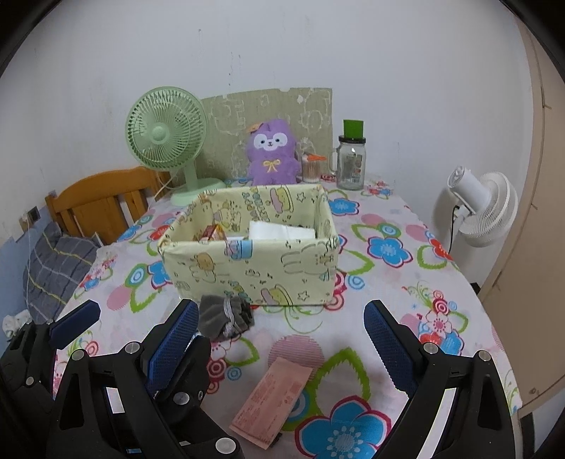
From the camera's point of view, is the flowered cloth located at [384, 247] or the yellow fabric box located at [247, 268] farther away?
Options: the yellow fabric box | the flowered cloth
the flowered cloth
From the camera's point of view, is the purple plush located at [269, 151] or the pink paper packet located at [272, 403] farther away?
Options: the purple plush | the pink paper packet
the purple plush
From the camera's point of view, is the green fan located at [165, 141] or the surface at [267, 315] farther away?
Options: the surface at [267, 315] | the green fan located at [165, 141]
the green fan located at [165, 141]
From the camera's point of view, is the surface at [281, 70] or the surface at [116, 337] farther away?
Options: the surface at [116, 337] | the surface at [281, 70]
the surface at [281, 70]
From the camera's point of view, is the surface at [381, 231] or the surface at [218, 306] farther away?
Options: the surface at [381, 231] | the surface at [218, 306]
the surface at [381, 231]
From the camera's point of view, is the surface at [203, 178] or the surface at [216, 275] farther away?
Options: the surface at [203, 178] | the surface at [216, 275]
the surface at [203, 178]
